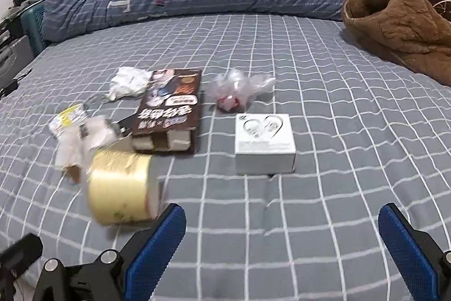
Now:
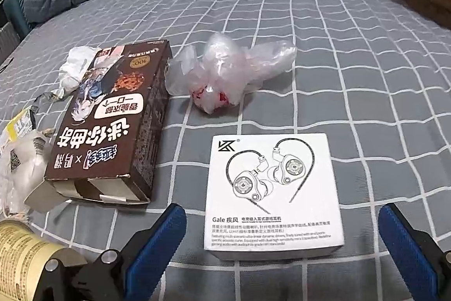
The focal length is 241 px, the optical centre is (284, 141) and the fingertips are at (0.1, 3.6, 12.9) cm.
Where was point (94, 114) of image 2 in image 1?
[165, 103]
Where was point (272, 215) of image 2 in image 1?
[264, 140]
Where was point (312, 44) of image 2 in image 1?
[285, 76]
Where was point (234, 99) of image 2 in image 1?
[243, 102]
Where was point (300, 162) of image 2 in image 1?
[276, 124]
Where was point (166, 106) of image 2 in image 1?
[201, 107]
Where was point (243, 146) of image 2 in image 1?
[250, 118]
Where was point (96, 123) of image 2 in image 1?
[168, 107]
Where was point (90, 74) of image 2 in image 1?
[153, 83]
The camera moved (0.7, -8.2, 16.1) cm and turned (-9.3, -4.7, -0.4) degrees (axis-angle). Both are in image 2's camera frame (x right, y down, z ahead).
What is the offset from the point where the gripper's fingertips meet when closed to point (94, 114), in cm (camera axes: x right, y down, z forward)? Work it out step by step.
Same point in image 1: (165, 103)
Lens distortion: too large to triangulate
Estimated depth ≈ 14.1 cm
Right of the camera ≈ -14.5 cm
Down from the camera ≈ -2.0 cm
From the fingertips = (right, down, depth) − fingertips = (-14.5, -2.0, 14.1) − (0.1, 3.6, 12.9) = (-14.6, -5.6, 1.2) cm
Would closing now pinch that exact spot? no
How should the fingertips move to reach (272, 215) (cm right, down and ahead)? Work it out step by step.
Same point in image 1: (264, 140)
Lens distortion: small
Corrected for the turn = (264, 140) rotated by (9.3, 4.7, 0.4) degrees = (284, 100)
Disparity in y = 100 − 215 = -115 px
Pixels from centre = 100 − 141 = -41 px
Depth = (focal length × move down − pixels from centre × move ahead) / disparity = (241 × (-8.2) − (-41) × 16.1) / (-115) = (-1976.2 − (-660.1)) / (-115) = -1316.1 / (-115) = 11.4 cm
Right of the camera ≈ -0.6 cm
Down from the camera ≈ 3.7 cm
From the fingertips = (right, down, depth) − fingertips = (-0.6, 3.7, 11.4) − (0.1, 3.6, 12.9) = (-0.7, 0.1, -1.5) cm
Would closing now pinch that exact spot? yes
